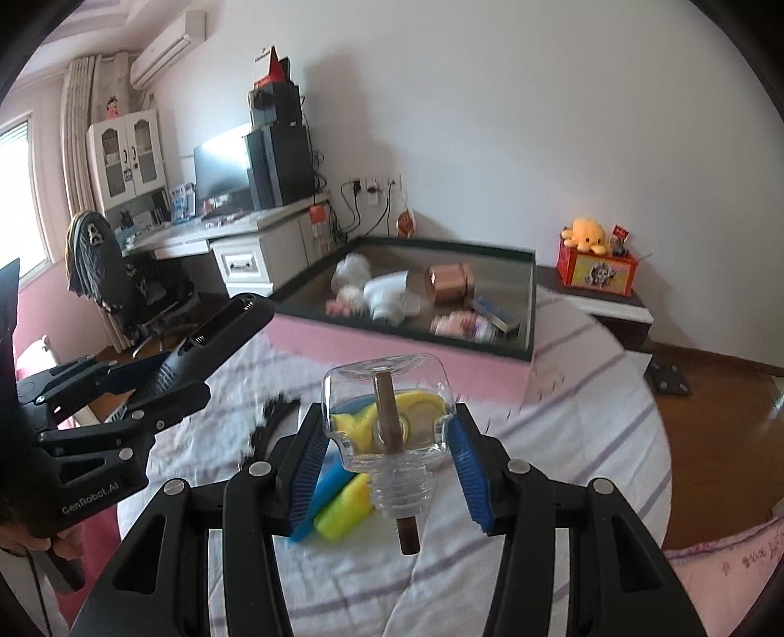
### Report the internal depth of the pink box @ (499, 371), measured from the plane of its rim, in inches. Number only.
1.9

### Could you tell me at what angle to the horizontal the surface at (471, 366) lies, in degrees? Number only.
88

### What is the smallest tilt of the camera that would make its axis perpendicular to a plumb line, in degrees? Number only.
32

